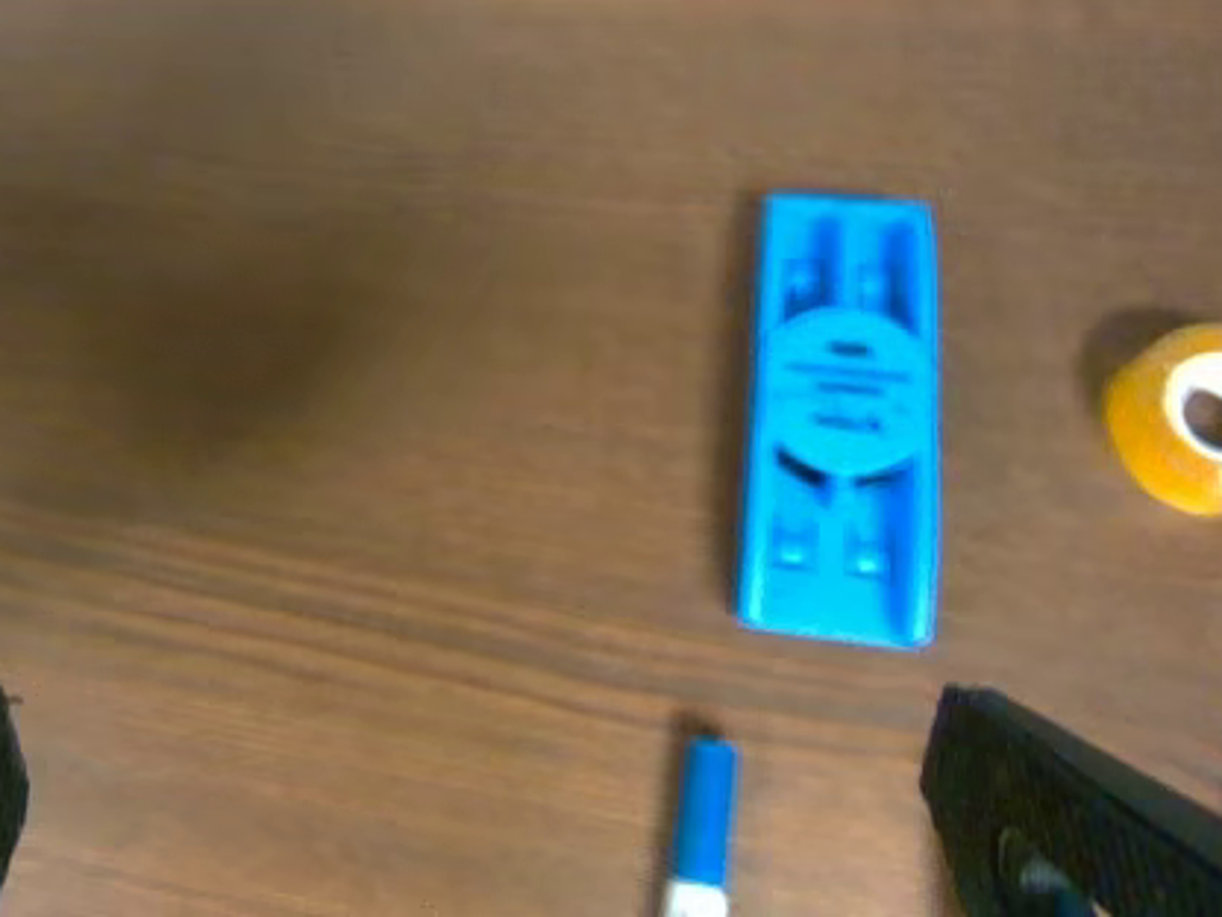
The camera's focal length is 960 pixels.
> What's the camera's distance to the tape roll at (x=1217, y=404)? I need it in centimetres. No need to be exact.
30 centimetres
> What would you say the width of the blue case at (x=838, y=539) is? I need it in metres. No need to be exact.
0.05 metres
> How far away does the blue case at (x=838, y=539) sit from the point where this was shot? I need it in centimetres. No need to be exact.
29 centimetres
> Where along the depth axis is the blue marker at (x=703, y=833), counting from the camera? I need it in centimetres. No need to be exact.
26 centimetres
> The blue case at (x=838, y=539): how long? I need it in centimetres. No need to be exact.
15 centimetres
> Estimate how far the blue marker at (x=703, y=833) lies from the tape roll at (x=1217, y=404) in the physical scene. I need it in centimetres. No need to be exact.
21 centimetres
